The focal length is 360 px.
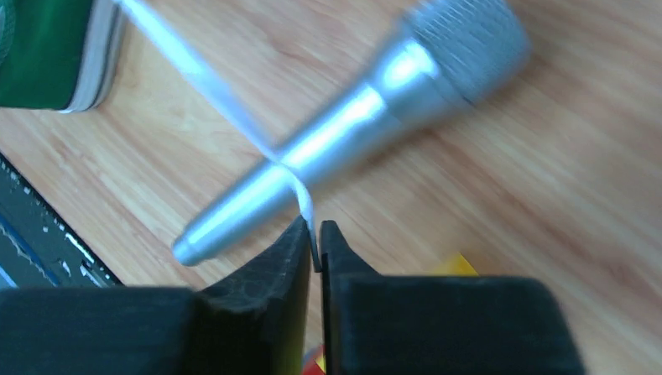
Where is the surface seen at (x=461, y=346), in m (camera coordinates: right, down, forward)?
(0.011, 0.013, 0.030)

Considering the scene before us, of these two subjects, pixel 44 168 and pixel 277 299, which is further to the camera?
pixel 44 168

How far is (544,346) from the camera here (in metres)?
0.03

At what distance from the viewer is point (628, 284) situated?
6.37 inches

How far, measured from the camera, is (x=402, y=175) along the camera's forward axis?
0.638 ft

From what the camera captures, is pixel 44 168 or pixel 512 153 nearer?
pixel 512 153

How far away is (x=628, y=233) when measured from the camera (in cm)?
15.8

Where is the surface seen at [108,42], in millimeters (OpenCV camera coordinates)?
(-157, -103, 250)

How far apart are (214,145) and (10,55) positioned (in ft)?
0.45

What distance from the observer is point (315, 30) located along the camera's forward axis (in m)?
0.20

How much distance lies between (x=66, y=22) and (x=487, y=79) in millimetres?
257

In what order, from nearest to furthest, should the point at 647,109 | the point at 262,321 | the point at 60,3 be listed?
the point at 262,321 → the point at 647,109 → the point at 60,3

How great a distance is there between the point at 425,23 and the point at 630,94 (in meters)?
0.09

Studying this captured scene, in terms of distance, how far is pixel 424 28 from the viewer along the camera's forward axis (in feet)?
0.45

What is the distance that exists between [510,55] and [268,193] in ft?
0.42

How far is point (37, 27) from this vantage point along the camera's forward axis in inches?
8.83

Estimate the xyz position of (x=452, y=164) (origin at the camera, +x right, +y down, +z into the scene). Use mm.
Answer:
(62, -12, 183)

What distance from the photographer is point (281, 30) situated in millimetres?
207

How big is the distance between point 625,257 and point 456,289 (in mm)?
175

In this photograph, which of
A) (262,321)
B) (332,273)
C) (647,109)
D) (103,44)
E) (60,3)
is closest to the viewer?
(262,321)

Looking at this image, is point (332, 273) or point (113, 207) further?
point (113, 207)

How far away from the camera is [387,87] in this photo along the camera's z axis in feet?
0.49
